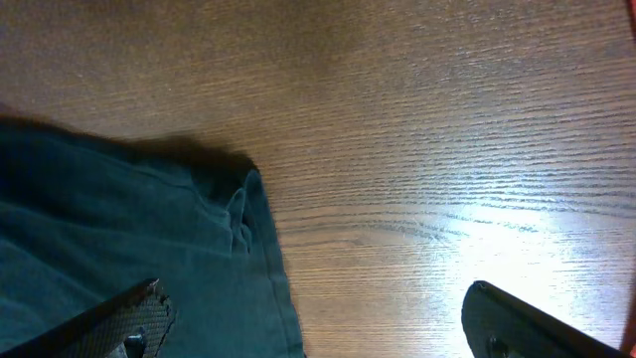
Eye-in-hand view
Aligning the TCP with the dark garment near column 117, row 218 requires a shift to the left.
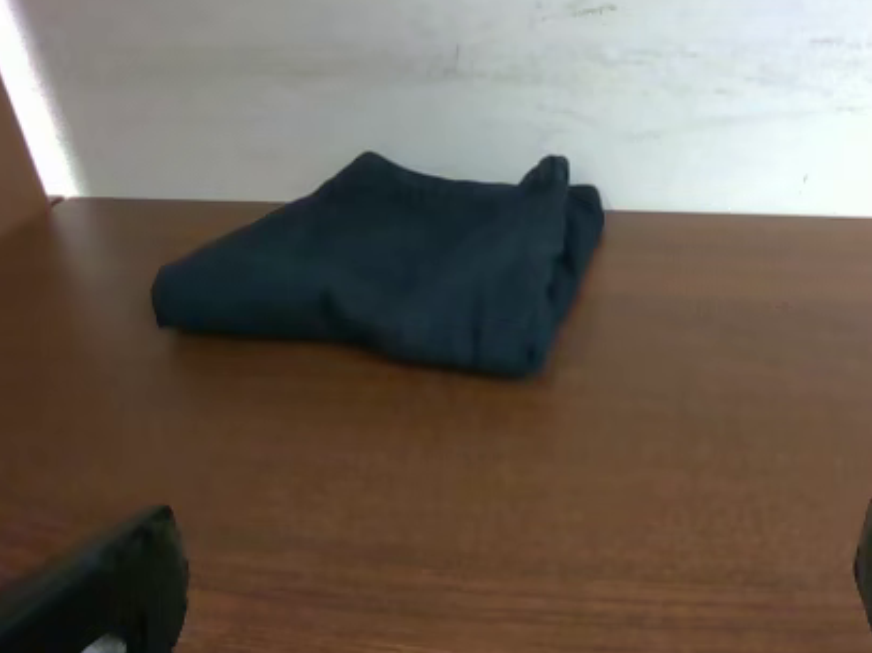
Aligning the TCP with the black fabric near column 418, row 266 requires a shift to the left.
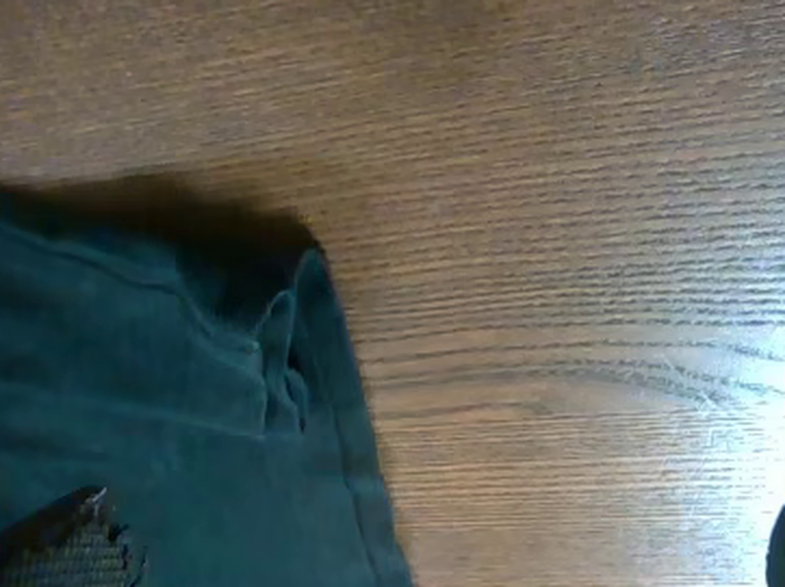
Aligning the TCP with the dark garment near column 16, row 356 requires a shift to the left.
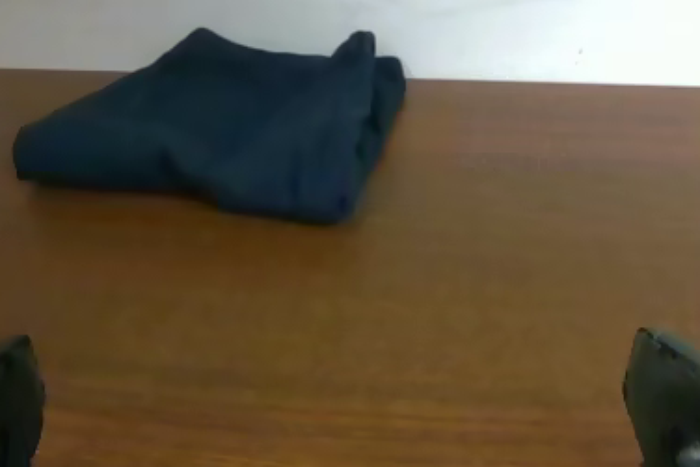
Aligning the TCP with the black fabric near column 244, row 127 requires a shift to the left.
